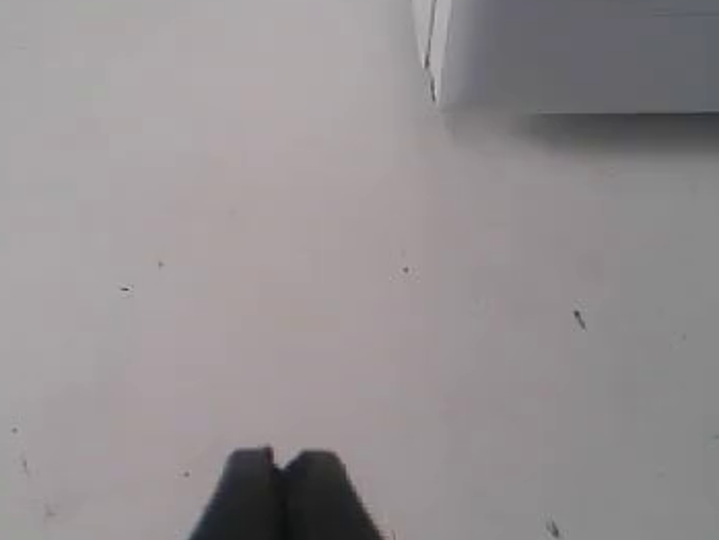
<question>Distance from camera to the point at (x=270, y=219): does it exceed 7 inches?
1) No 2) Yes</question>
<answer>2</answer>
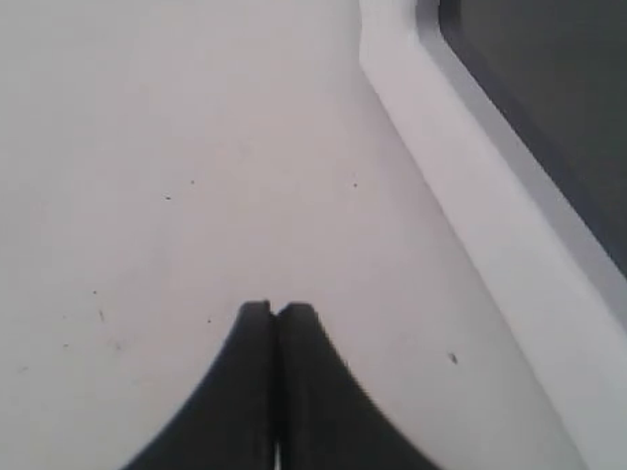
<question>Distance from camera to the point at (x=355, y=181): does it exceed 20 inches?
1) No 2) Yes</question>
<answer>1</answer>
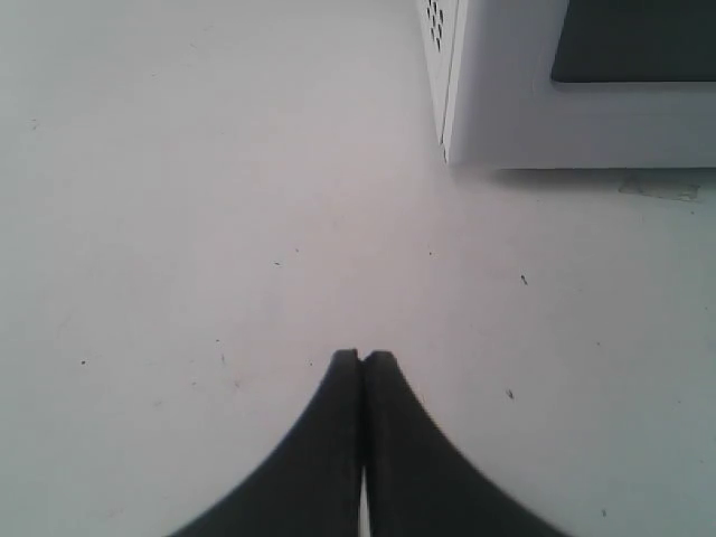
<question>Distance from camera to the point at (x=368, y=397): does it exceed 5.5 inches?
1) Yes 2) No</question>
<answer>2</answer>
